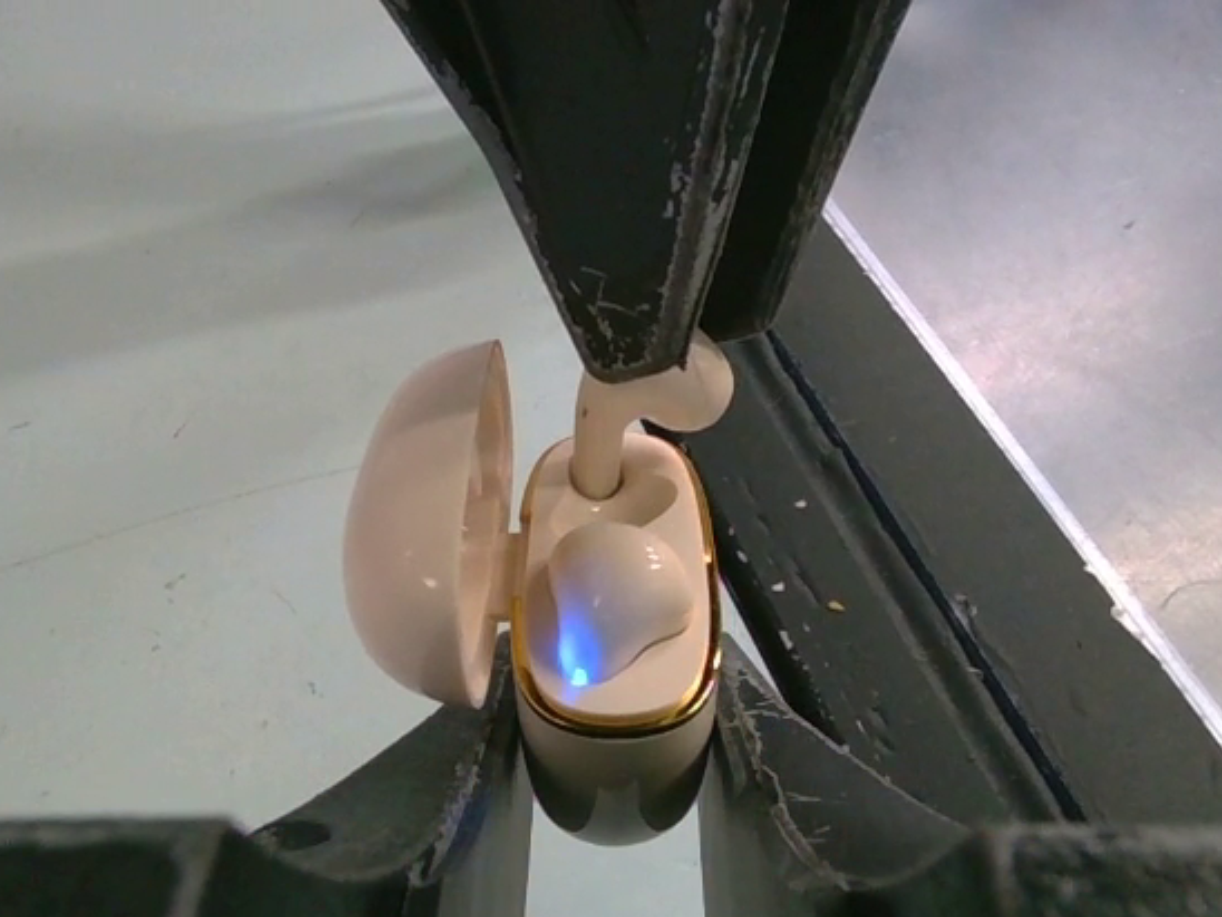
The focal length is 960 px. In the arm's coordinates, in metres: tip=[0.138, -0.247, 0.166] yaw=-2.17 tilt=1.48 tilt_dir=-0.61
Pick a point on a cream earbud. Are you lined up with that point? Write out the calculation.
Cream earbud: at (685, 396)
Going straight down, the gripper lands at: (625, 659)
Gap right in the picture ≈ 0.007 m
Gap up in the picture ≈ 0.010 m
Picture right, in the arm's axes = (cos(yaw), sin(yaw)) = (cos(-2.17), sin(-2.17)) = (-0.564, -0.826)
Picture up, in the arm's axes = (-sin(yaw), cos(yaw)) = (0.826, -0.564)
Move = gap right × picture right + gap up × picture up = 0.007 × (-0.564, -0.826) + 0.010 × (0.826, -0.564) = (0.004, -0.011) m
New position = tip + move = (0.138, -0.247) + (0.004, -0.011) = (0.142, -0.258) m
Length of the move = √(0.004² + (-0.011)²) = 0.012 m
Lined up (within 0.02 m)? 0.012 < 0.02, so yes
